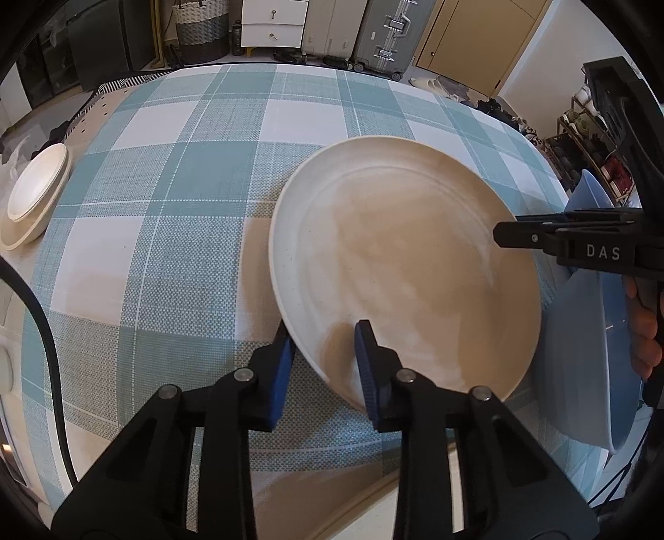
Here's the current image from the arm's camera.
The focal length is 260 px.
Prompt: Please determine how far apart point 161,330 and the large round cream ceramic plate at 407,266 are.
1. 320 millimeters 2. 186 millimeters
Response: 2

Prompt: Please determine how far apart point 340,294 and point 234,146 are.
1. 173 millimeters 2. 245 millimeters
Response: 1

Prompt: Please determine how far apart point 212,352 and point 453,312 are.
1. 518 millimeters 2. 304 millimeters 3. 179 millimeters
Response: 3

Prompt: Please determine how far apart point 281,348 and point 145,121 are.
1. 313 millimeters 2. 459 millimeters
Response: 1

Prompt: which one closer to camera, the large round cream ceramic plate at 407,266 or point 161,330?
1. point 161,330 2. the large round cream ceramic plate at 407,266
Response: 1

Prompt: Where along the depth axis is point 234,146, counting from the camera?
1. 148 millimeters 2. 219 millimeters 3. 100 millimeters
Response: 2

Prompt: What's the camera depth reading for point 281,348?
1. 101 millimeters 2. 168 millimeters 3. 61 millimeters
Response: 1

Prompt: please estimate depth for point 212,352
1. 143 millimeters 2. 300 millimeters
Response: 1

